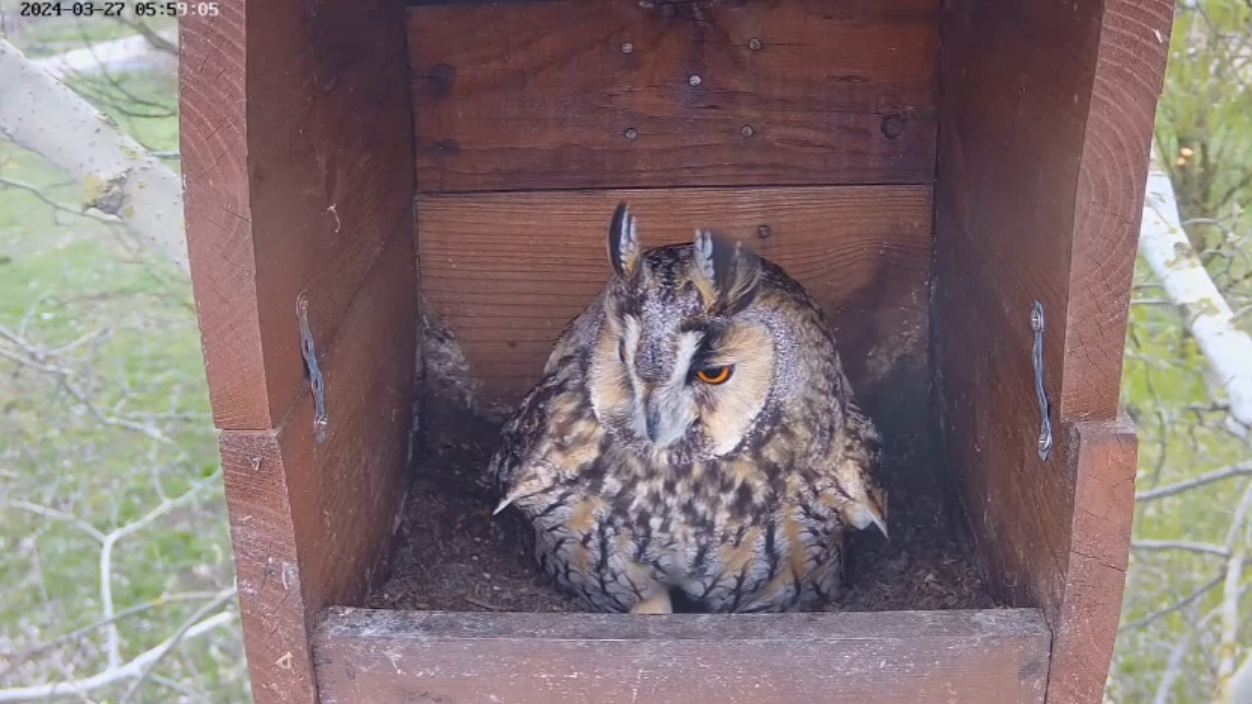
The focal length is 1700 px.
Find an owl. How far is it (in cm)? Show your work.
Pixel: (692, 438)
Edges: (623, 203), (717, 609)
Span in the image = √((717 − 623)² + (609 − 203)²) = 417 px
Physical span ≈ 23.0 cm
Distance from the camera = focal length × physical span / span in the image = 1700 × 23.0 / 417 = 93.8 cm
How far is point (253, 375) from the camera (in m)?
0.751
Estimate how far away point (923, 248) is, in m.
1.066
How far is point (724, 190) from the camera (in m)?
1.059
